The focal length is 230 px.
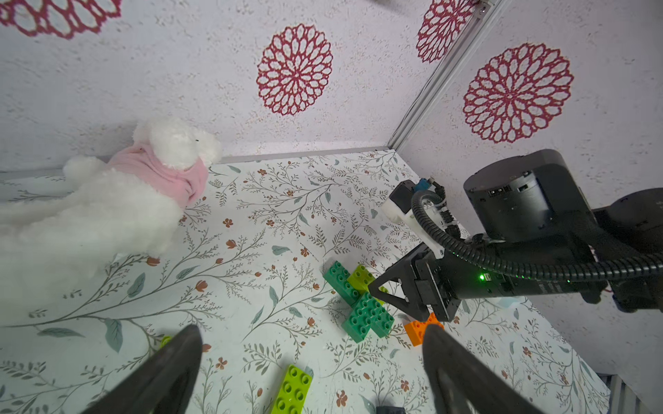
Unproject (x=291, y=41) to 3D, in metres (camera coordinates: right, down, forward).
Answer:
(-0.043, -0.281, 0.425)

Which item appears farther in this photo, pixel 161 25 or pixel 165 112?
pixel 165 112

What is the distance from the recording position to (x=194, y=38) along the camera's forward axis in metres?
0.35

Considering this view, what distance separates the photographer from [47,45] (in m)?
0.28

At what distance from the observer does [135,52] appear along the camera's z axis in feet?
1.07

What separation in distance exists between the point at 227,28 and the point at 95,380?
45.4cm

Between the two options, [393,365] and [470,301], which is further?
[470,301]

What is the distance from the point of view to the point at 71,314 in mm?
260

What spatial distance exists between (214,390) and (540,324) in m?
0.70

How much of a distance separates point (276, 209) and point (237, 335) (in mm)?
219

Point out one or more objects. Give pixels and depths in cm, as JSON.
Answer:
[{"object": "back wall", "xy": [179, 71], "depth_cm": 37.1}]

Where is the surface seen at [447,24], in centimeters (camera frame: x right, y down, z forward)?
(32.9, -42.0, 57.3)

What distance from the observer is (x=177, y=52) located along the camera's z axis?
0.35m

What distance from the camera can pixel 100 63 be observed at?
31.6 cm

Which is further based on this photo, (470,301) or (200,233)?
(470,301)

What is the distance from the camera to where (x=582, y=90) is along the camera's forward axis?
488 mm

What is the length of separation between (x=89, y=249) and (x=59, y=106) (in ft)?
0.85

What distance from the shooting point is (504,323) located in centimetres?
49.6
